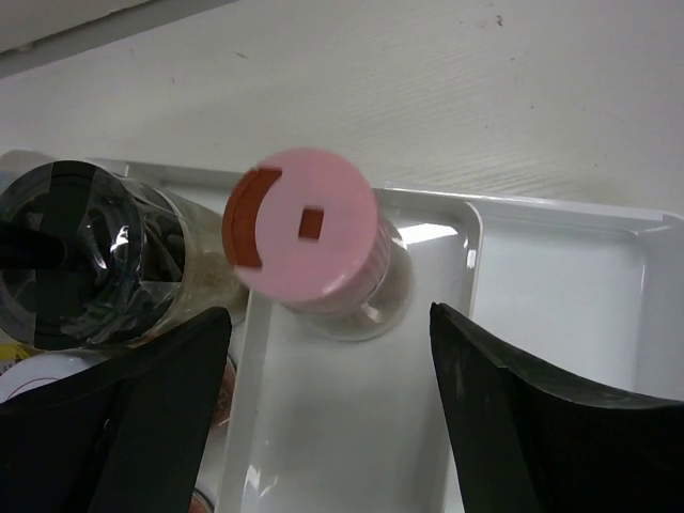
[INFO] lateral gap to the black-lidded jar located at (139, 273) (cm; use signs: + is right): -5.8
